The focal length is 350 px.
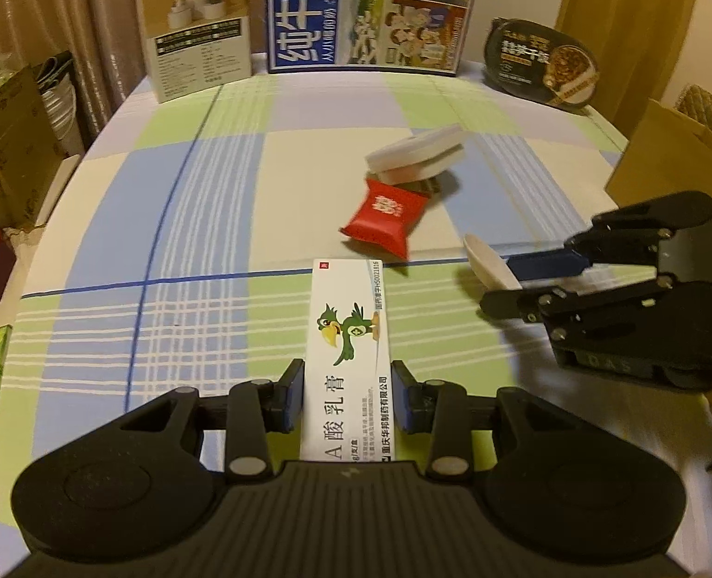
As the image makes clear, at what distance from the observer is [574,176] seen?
12.42 inches

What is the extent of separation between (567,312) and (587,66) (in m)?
0.519

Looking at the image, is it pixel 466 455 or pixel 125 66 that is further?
pixel 125 66

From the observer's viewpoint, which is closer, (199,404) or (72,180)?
(199,404)

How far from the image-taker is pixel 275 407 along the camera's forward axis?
99mm

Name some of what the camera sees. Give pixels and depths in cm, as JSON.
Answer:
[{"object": "medicine box", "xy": [349, 345], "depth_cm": 15.0}]

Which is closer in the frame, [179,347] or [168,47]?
[179,347]

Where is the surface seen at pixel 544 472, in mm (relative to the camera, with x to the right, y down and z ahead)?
(36, 35, 52)

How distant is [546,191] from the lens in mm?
291

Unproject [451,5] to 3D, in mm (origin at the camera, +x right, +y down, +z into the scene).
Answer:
(132, -384, 339)

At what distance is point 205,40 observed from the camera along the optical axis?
308 millimetres

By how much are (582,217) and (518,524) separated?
0.319 m

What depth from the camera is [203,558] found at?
0.036m

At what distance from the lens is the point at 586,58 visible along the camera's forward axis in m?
0.366

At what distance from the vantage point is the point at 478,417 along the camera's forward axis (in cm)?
9.3

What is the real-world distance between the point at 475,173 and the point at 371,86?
201mm

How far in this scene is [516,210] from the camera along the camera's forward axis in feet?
0.877

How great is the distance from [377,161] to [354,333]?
0.144 m
